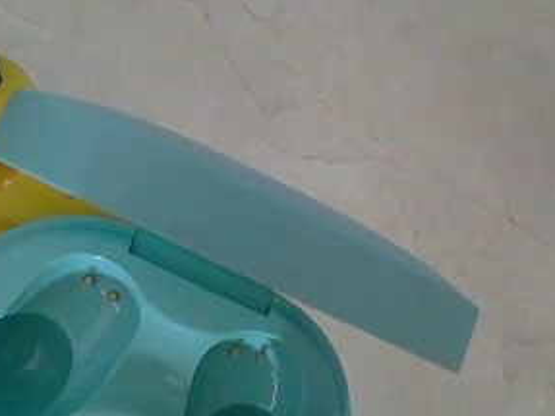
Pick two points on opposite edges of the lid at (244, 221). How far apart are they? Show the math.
Real size ≈ 5.5 cm
Edges: (6, 109), (473, 329)
Apparent size = sqrt((473 - 6)^2 + (329 - 109)^2) = 516 px
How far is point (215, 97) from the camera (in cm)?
33.8
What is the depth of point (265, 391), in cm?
10.7
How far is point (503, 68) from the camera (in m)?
0.323
